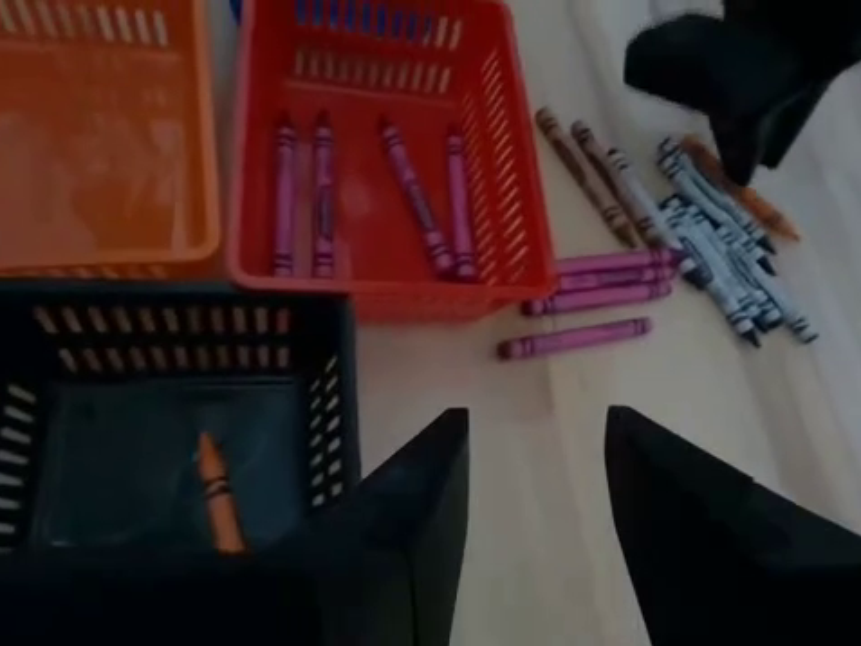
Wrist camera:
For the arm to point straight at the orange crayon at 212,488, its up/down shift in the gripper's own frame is 6.6cm down.
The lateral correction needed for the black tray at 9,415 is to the left.
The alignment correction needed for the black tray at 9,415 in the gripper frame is 15.7cm left and 3.2cm down.
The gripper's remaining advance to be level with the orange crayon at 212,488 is 7.2cm.
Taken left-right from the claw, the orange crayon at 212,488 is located 10.5cm left.
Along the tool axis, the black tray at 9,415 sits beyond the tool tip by 6.1cm.
